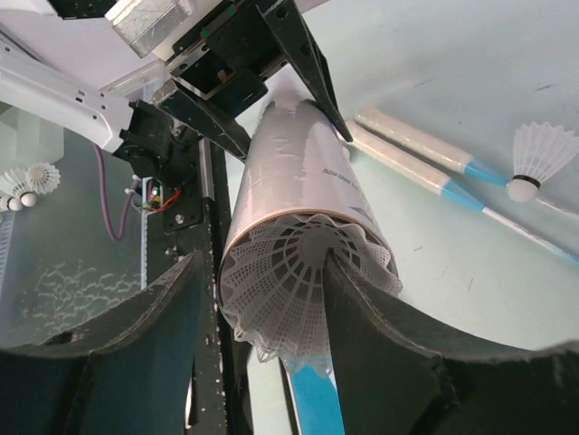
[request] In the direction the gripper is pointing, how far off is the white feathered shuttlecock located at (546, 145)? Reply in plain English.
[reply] The approach depth from the fingertips to the white feathered shuttlecock located at (546, 145) is about 22.0 centimeters.
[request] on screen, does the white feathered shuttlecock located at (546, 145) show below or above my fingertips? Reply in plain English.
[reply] In the image, the white feathered shuttlecock located at (546, 145) is above the fingertips.
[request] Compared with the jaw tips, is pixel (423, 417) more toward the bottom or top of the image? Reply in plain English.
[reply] Pixel (423, 417) is nearer the bottom of the image than the jaw tips.
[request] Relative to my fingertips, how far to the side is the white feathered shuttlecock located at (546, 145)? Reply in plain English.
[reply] In the left-right direction, the white feathered shuttlecock located at (546, 145) is displaced from the claw by 28.5 centimeters to the right.
